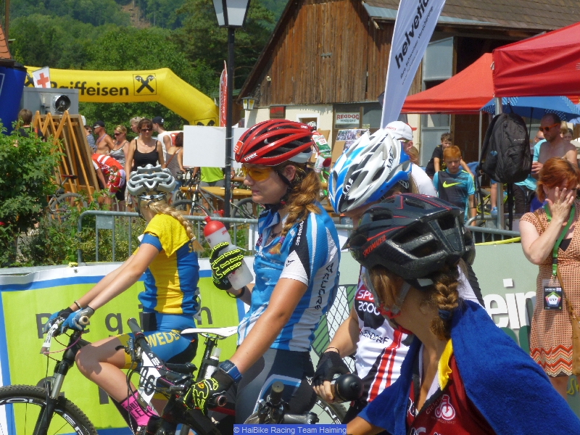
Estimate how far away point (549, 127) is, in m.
12.98
